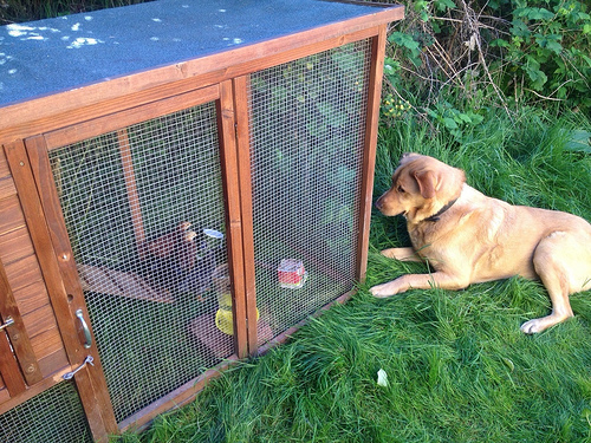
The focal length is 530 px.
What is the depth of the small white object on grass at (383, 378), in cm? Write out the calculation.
Opposite edges: (382, 368), (382, 386)
True span ≈ 9.8 cm
Span in the image = 386 - 368 = 18 px
Depth = focal length × true span / span in the image = 530 × 9.8 / 18 = 288.6 cm
